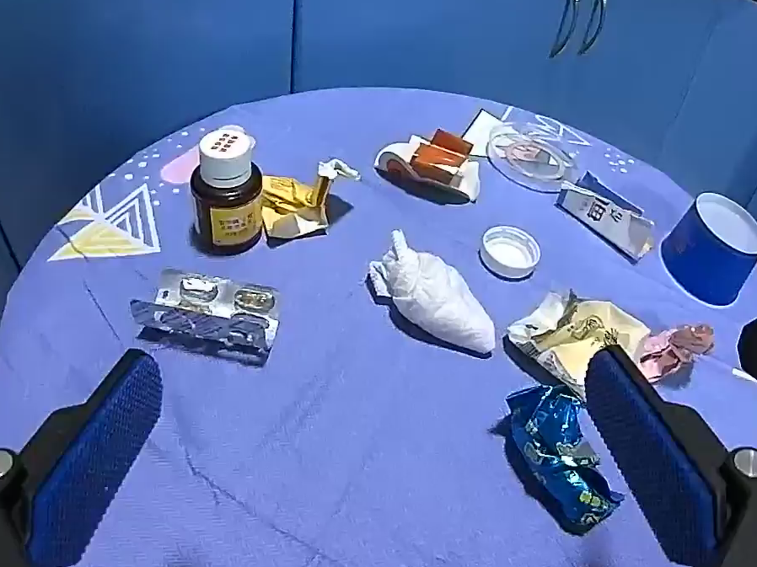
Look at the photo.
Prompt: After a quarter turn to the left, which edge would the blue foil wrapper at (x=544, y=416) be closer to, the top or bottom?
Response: Top

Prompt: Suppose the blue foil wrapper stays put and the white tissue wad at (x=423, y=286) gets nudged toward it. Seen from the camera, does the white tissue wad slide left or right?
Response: Right

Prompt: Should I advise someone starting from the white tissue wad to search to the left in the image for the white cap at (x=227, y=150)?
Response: Yes

